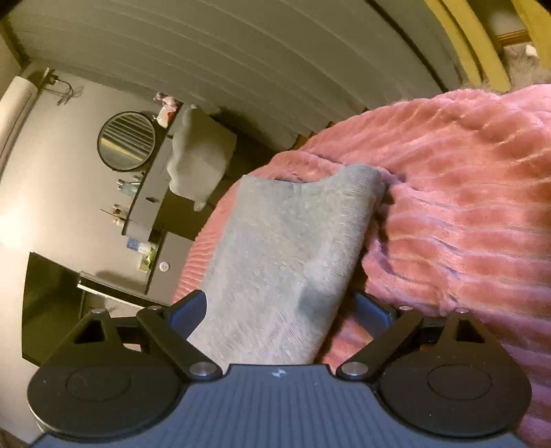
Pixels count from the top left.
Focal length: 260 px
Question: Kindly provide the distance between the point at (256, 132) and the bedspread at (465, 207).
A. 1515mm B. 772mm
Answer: A

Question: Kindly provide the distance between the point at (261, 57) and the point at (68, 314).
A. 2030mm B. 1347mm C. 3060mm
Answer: A

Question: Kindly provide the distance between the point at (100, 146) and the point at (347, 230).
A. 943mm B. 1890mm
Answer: B

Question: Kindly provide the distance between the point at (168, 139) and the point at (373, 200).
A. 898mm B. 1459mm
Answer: B

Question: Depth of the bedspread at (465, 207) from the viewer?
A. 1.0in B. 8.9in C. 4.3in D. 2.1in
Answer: C

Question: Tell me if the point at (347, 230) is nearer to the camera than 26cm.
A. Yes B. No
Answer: A

